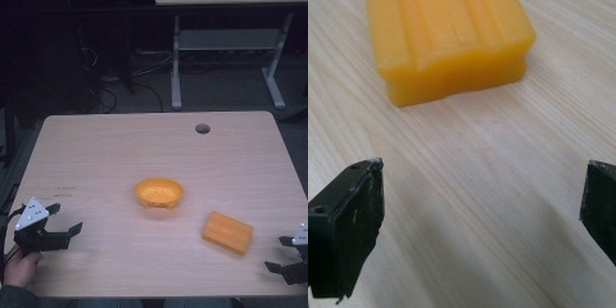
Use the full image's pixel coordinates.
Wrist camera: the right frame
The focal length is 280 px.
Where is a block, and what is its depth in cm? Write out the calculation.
Position in the image: (451, 44)
Edge pixels: (374, 53), (526, 53)
Size in pixels = 526 - 374 = 152 px
Real size: about 6.8 cm
Depth = focal length * real size / size in pixels = 280 * 6.8 / 152 = 12.5 cm
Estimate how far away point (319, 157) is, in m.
0.136
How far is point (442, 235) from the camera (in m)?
0.119
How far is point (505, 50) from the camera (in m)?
0.124
